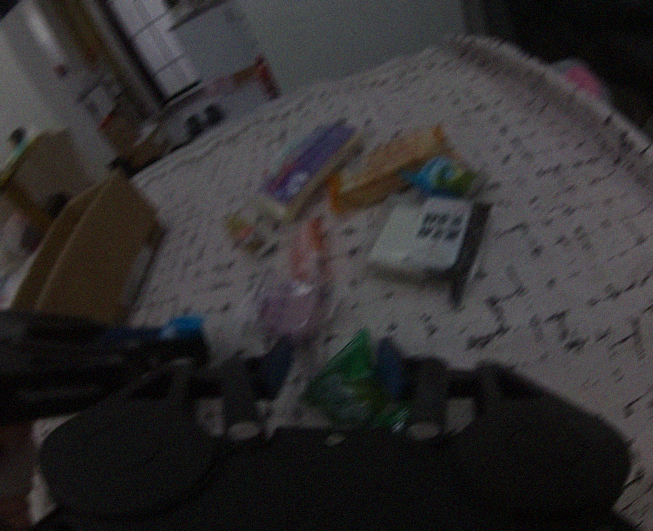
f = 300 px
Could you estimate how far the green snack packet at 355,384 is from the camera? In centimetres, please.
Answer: 13 cm.
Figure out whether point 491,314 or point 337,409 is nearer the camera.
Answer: Point 337,409.
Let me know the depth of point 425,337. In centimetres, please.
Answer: 16 cm.
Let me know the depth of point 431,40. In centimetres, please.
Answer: 102 cm.
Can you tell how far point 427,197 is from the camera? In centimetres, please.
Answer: 18 cm.
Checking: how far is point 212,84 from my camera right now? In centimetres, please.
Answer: 189 cm.
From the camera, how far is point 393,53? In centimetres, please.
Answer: 108 cm.
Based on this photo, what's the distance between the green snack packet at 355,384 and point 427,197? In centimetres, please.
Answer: 12 cm.
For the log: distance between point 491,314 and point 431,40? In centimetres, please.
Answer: 140 cm.
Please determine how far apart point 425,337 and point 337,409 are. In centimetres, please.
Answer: 6 cm.
